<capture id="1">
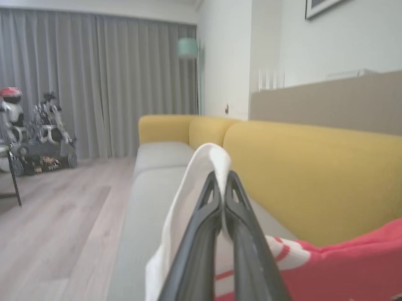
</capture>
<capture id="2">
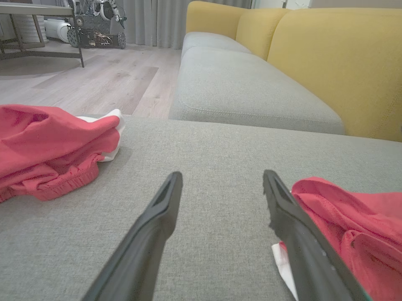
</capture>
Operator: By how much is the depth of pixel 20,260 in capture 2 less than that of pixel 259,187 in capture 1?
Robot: 0.77 m.
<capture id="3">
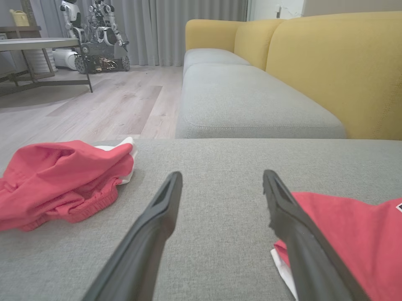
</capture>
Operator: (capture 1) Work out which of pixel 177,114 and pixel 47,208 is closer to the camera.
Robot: Pixel 47,208.
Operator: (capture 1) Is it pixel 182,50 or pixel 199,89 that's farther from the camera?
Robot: Pixel 199,89.
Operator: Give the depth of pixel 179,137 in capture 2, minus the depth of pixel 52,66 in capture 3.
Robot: -2.44 m.
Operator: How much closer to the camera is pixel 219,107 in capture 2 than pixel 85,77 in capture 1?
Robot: 2.63 m.
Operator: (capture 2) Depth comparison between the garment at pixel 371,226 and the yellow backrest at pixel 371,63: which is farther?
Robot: The yellow backrest.
